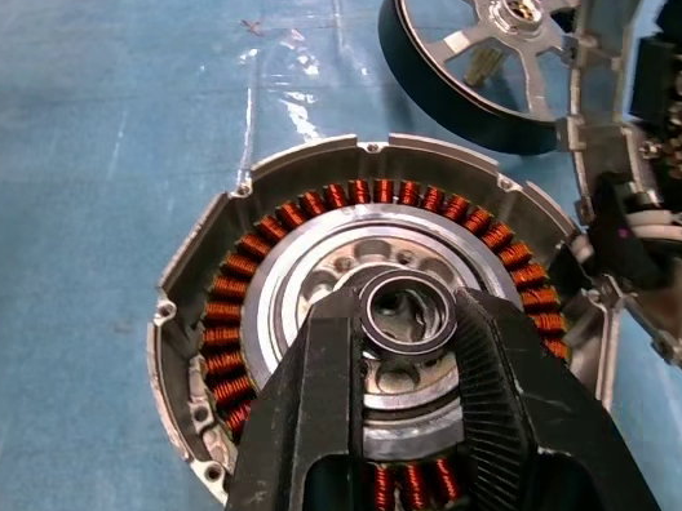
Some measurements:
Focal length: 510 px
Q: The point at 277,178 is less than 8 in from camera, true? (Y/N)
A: Y
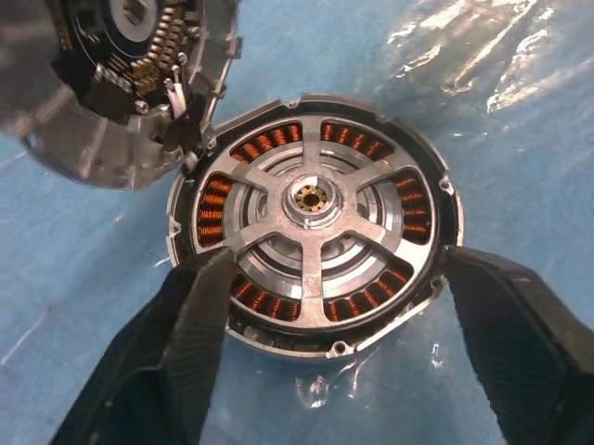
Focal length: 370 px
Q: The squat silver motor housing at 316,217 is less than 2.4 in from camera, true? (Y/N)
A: N
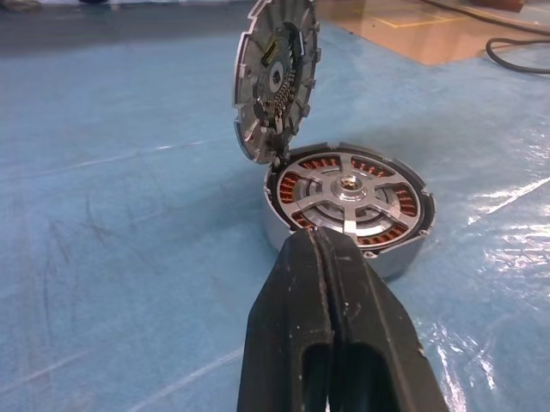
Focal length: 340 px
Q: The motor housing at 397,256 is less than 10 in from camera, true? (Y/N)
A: Y
